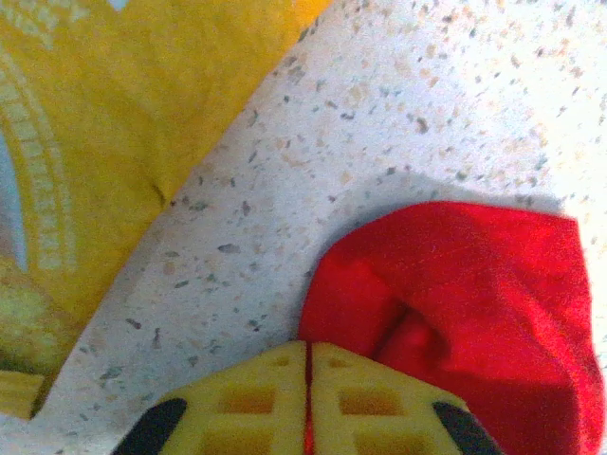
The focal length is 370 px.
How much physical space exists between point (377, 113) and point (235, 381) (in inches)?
2.90

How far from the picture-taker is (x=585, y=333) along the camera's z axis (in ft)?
0.351

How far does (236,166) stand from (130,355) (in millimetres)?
51

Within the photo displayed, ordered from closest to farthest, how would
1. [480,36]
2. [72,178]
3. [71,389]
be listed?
1. [72,178]
2. [71,389]
3. [480,36]

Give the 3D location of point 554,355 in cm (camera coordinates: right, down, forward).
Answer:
(6.9, 3.5, 10.0)

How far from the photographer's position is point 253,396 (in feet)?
0.234

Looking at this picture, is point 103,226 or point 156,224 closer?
point 103,226

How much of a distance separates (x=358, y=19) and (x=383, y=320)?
0.259 ft

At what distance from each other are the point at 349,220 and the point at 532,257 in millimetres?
54

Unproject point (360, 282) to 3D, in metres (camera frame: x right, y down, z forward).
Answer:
(0.015, 0.014, 0.093)

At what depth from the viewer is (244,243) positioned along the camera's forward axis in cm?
9.1

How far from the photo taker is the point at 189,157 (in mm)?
70

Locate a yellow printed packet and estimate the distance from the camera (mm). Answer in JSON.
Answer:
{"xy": [104, 142], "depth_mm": 61}

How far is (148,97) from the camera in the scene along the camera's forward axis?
6.3 cm

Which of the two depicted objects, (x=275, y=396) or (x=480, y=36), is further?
(x=480, y=36)

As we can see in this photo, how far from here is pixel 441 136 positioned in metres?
0.103

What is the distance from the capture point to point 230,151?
0.294ft

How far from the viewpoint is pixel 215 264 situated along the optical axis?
0.294 feet
